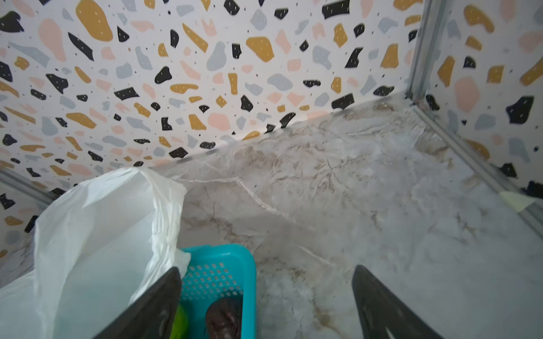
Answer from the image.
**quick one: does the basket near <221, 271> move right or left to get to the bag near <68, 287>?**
left

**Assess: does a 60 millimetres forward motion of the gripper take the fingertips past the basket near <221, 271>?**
no

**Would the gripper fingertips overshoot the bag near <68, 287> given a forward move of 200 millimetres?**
yes

